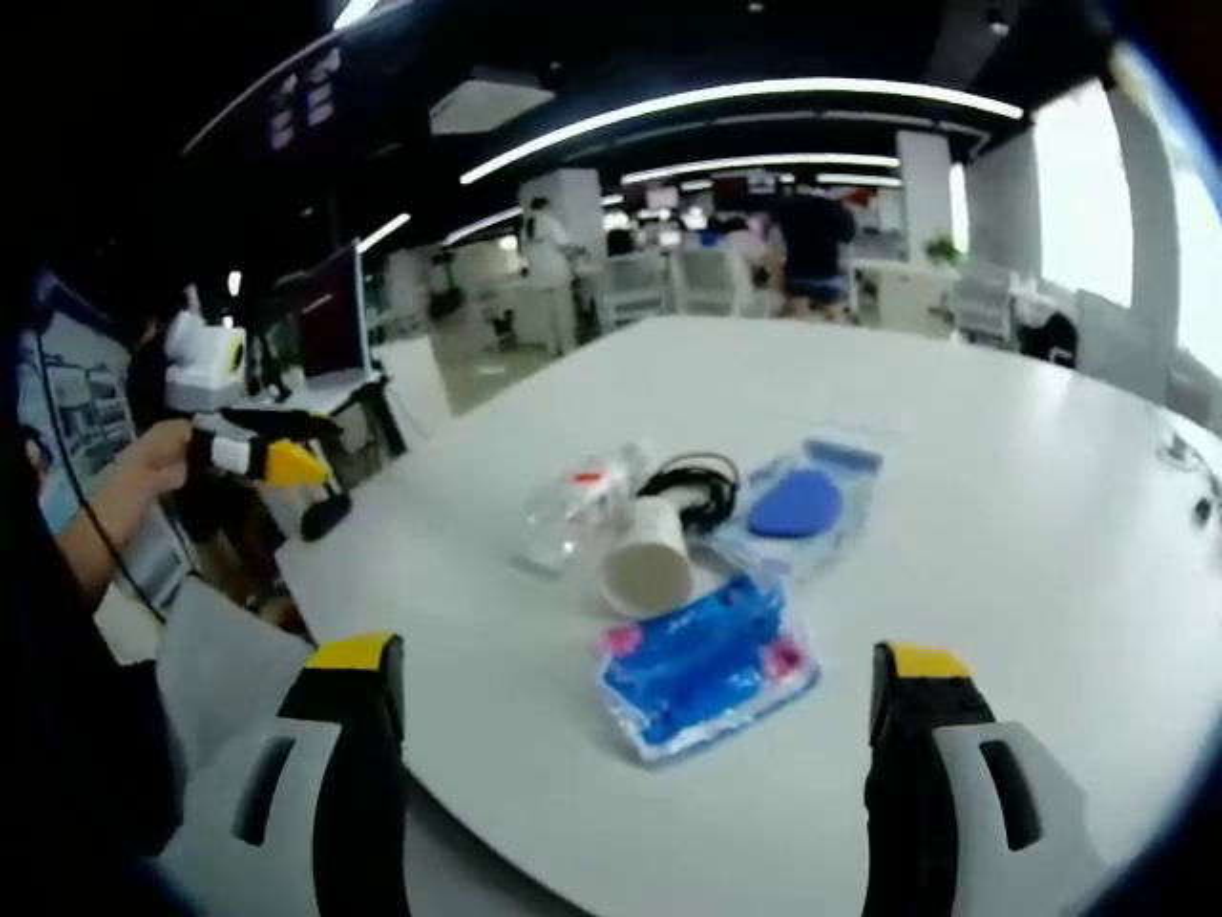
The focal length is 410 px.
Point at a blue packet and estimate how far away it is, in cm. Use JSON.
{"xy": [690, 677], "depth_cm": 22.5}
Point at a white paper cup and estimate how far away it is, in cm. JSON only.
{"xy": [646, 568], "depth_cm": 27.9}
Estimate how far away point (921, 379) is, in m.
0.589
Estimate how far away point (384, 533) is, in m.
0.436
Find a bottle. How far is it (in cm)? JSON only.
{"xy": [575, 514], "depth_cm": 36.4}
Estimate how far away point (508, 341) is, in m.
4.502
